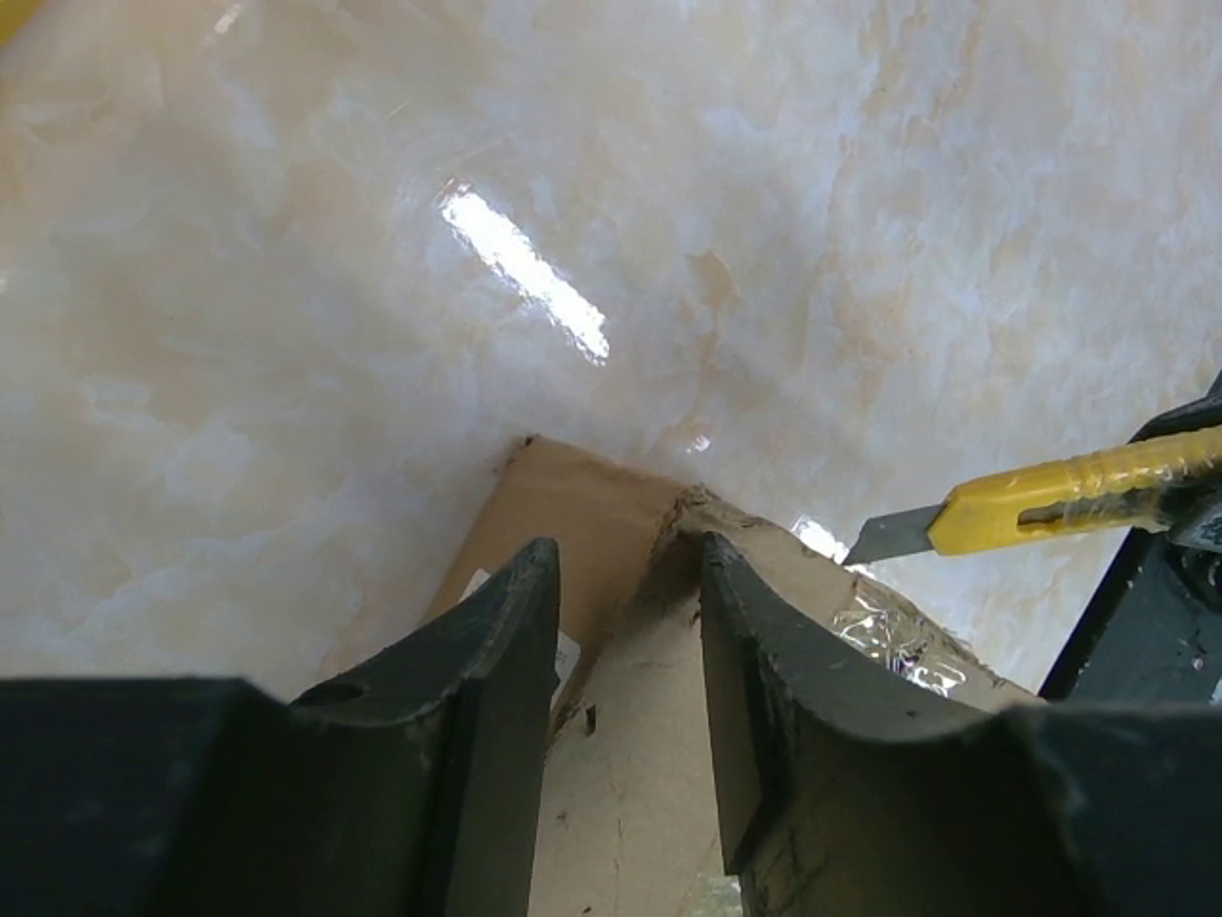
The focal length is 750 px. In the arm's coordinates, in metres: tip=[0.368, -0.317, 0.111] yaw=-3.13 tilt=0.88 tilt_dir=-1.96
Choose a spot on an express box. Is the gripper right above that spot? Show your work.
Express box: pixel (592, 507)
Going straight down, the gripper lands at: (625, 555)
Error right in the picture ≈ 0.002 m
Error up in the picture ≈ 0.007 m
Picture right, in the arm's axes = (cos(yaw), sin(yaw)) = (cos(-3.13), sin(-3.13)) = (-1.000, -0.012)
Picture up, in the arm's axes = (-sin(yaw), cos(yaw)) = (0.012, -1.000)
Move = error right · picture right + error up · picture up = 0.002 · (-1.000, -0.012) + 0.007 · (0.012, -1.000) = (-0.002, -0.007) m
New position = tip + move = (0.368, -0.317) + (-0.002, -0.007) = (0.366, -0.324) m
Distance to move = √((-0.002)² + (-0.007)²) = 0.007 m
Lined up (within 0.02 m)? 0.007 < 0.02, so yes
